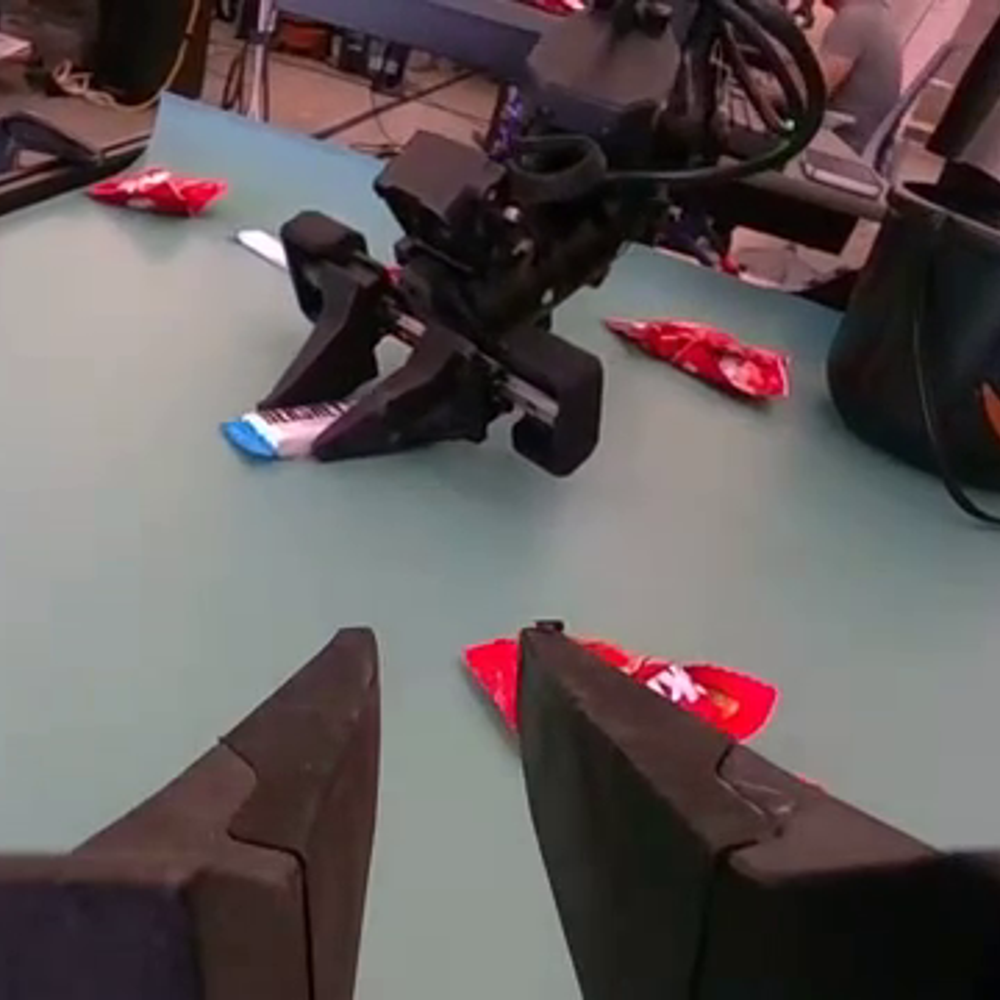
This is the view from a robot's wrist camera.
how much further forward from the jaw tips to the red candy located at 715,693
15.9 centimeters from the fingertips.
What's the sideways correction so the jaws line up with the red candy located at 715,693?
10.2 centimeters right or so.
